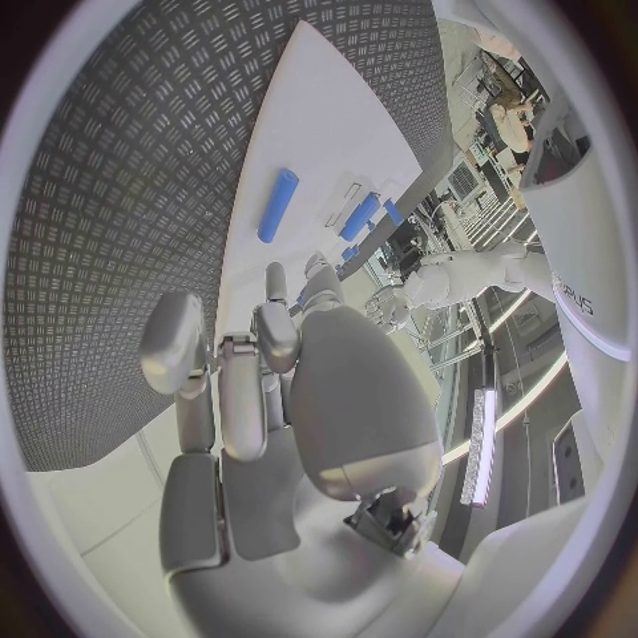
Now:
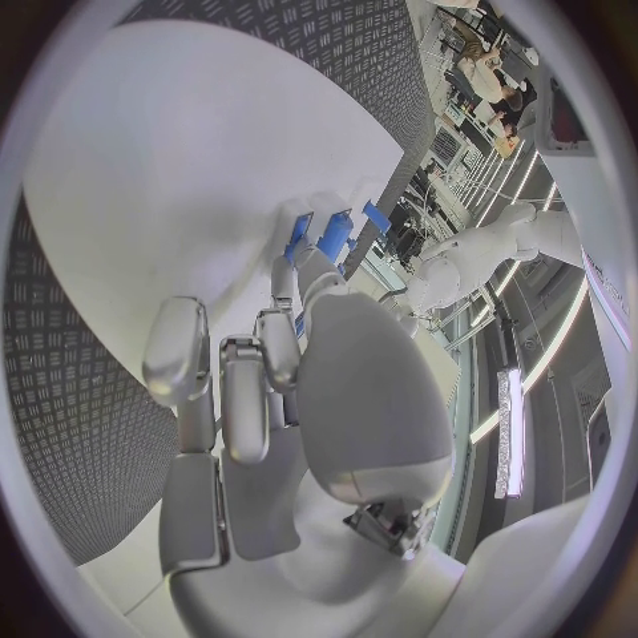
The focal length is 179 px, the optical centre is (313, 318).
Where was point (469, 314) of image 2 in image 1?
[458, 343]
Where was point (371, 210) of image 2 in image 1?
[390, 207]
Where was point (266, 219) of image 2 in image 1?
[336, 175]
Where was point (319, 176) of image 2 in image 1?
[367, 164]
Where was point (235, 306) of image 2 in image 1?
[298, 224]
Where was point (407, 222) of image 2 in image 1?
[413, 240]
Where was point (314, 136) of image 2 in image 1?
[372, 139]
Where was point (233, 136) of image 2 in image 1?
[343, 123]
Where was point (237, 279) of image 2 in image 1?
[308, 204]
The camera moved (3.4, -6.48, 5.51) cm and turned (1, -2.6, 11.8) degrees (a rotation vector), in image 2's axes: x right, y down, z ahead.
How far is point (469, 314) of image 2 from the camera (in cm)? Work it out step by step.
Same point in image 1: (458, 343)
Lens distortion: too large to triangulate
Depth: about 209.6 cm
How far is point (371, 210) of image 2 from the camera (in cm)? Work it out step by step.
Same point in image 1: (390, 207)
Lens distortion: too large to triangulate
Depth: about 22.1 cm
